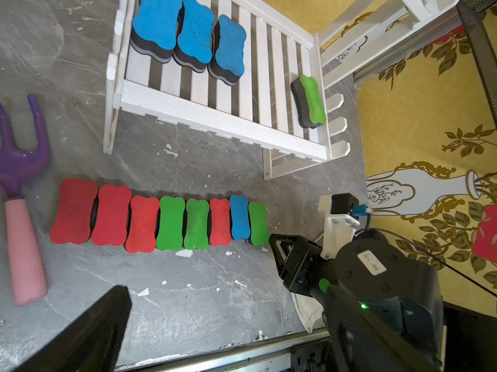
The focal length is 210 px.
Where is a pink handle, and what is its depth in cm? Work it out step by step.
Location: (28, 281)
Edge pixels: (17, 199), (31, 301)
Span in the image = √((31 - 17)² + (301 - 199)²) = 103 px
True span ≈ 10.1 cm
Distance from the camera = focal length · true span / span in the image = 210 · 10.1 / 103 = 20.6 cm
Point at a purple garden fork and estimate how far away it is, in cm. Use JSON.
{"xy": [6, 168], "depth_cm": 23.0}
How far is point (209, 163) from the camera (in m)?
0.37
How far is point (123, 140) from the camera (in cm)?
30.5
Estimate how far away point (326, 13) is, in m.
0.59
